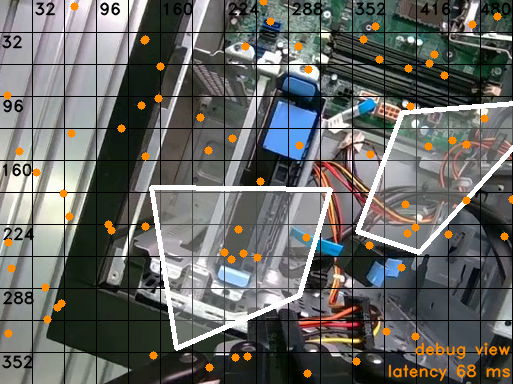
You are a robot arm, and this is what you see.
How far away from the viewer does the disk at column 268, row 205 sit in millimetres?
196 mm

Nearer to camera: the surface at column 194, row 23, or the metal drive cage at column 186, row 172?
the surface at column 194, row 23

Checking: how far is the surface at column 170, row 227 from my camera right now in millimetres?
266 mm

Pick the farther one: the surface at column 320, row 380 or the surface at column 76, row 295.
the surface at column 76, row 295

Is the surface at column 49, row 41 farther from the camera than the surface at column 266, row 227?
yes

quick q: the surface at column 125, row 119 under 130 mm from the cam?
no

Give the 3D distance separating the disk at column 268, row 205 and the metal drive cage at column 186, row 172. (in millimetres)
171 mm

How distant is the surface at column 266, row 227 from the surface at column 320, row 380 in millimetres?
111 mm

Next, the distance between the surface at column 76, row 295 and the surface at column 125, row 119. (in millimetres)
93 mm

